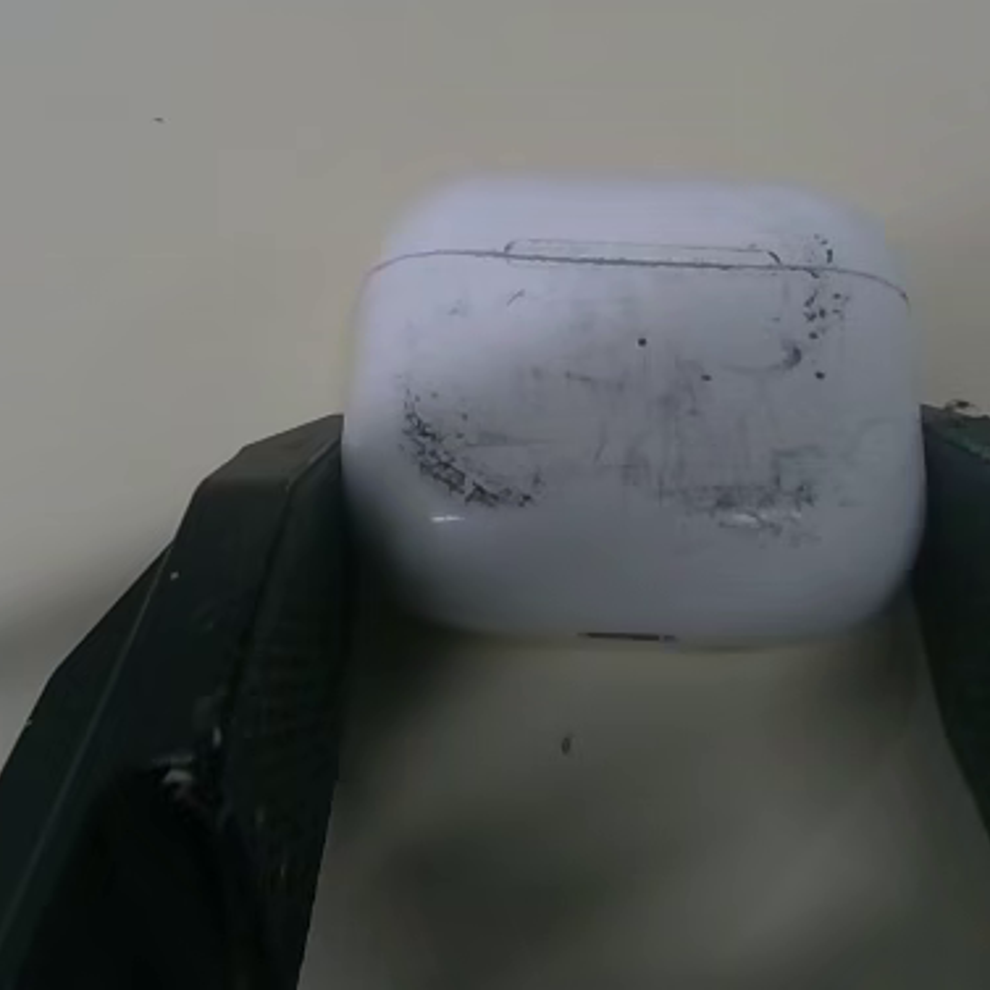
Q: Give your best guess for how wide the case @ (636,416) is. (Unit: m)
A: Roughly 0.048m.
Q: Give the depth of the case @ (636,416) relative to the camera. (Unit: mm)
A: Around 83mm.
